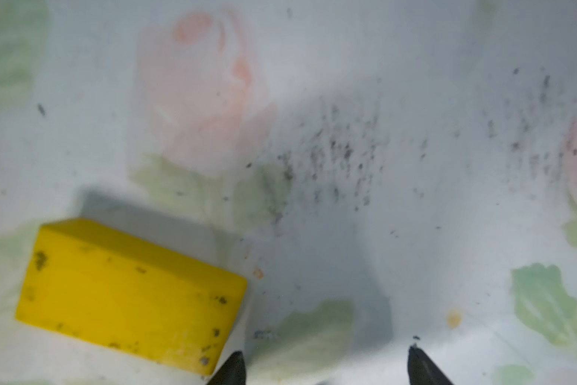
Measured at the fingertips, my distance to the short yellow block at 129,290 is 6.7 cm.
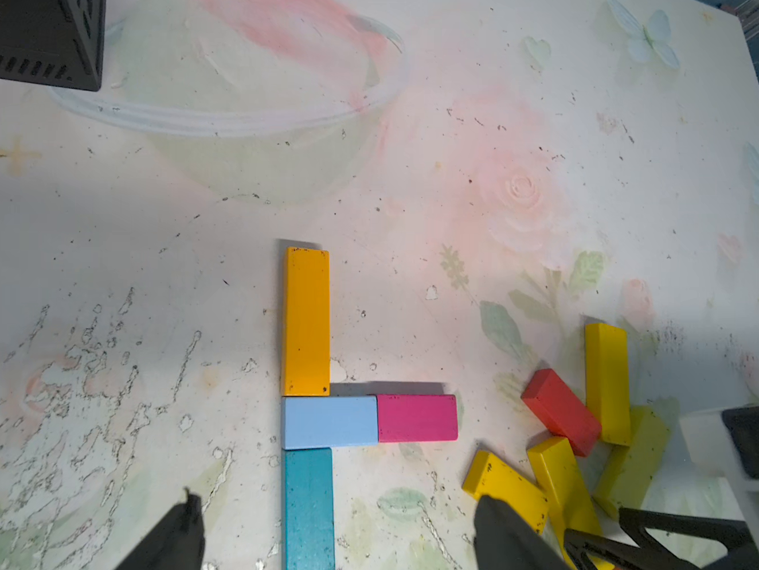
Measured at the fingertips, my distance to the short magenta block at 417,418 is 17.1 cm.
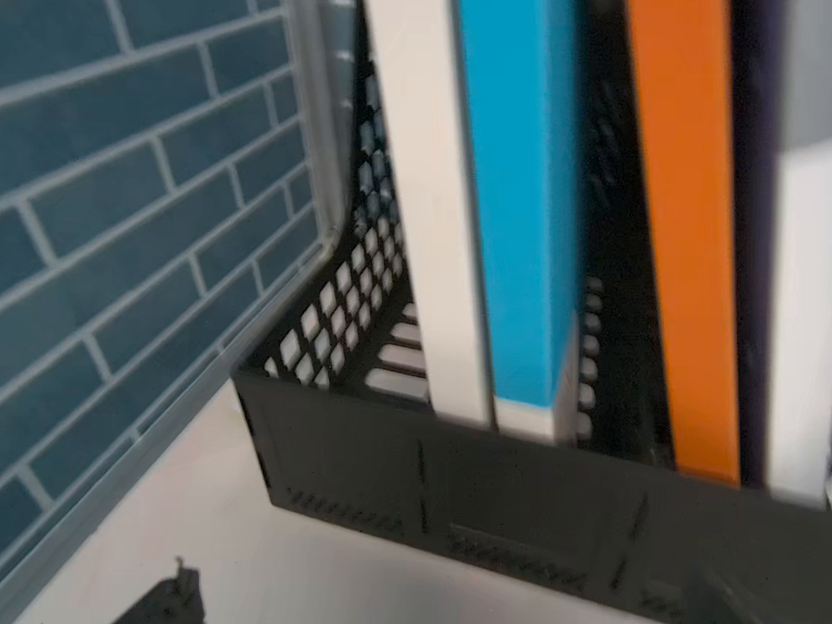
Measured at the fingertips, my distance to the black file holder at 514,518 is 11.7 cm.
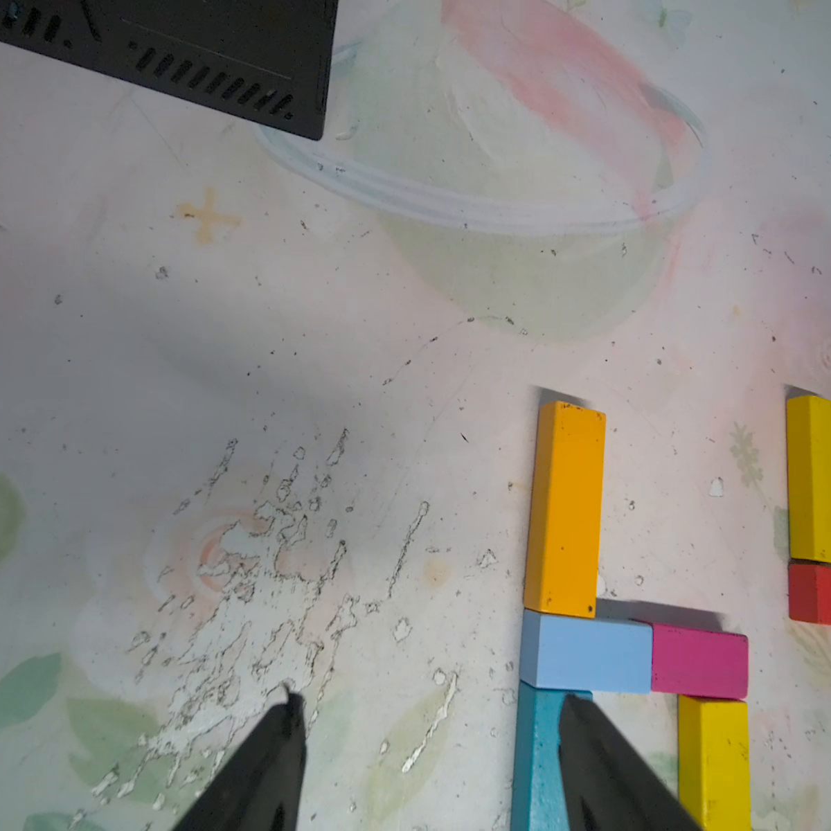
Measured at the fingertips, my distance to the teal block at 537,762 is 13.1 cm.
